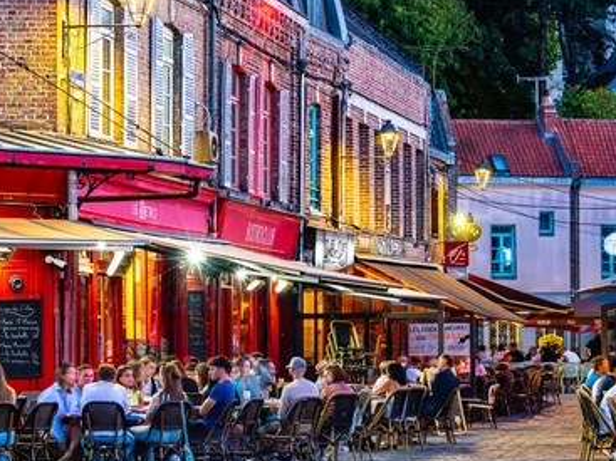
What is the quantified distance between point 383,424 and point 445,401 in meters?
2.14

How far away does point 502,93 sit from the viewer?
67582 millimetres

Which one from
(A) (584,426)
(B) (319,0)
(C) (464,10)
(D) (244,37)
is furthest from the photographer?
(C) (464,10)

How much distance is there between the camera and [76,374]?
19.1 meters

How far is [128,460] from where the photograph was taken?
61.2 ft

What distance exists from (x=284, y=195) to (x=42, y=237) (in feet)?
45.4

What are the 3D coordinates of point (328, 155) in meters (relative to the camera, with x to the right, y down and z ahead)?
(0.35, -1.33, 35.34)

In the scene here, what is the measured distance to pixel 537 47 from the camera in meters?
67.1

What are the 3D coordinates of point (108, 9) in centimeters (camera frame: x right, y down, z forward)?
(-239, -265, 2414)

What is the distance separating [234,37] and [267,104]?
8.96ft

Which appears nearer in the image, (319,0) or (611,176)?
(319,0)

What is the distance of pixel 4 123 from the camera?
21.8 m

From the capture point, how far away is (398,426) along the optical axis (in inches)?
957

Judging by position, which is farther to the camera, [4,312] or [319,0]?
[319,0]

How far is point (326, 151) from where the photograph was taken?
3519 centimetres

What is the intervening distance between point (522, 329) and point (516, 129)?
651 cm

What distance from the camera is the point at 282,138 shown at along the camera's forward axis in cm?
3198

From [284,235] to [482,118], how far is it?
120 ft

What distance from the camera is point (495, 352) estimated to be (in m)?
45.9

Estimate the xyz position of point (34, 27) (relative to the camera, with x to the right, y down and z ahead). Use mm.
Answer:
(-2982, -2214, 22005)

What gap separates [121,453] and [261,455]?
180cm

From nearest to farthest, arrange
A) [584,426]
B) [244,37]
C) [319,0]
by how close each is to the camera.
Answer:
[584,426] < [244,37] < [319,0]
